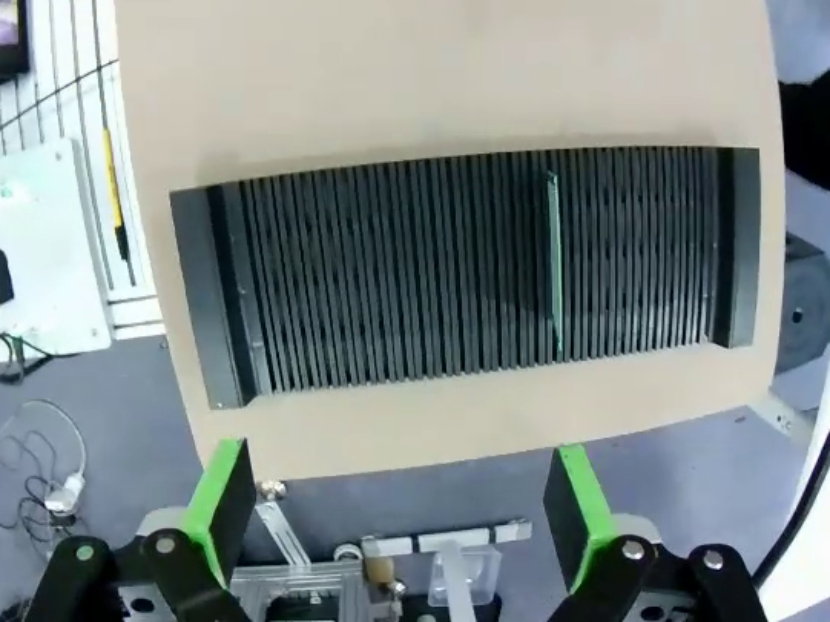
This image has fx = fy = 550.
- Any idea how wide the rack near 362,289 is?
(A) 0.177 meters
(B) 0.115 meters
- A
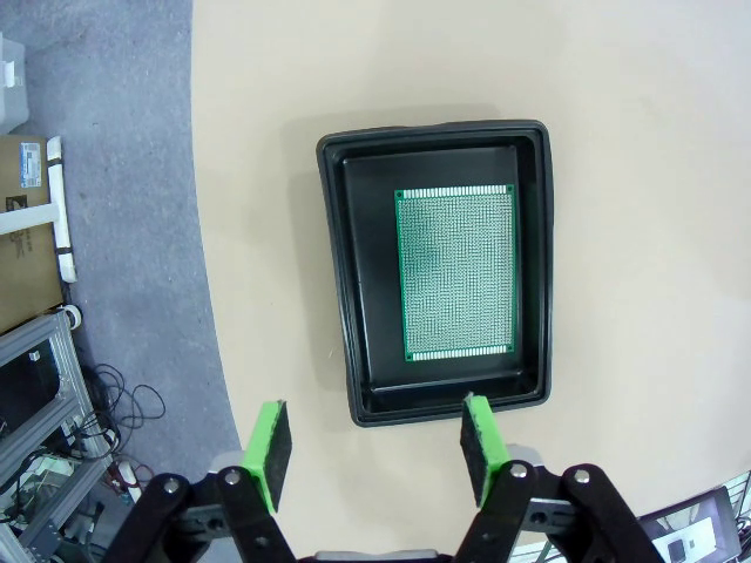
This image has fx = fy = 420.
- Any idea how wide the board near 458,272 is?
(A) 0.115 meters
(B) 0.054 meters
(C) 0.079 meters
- C
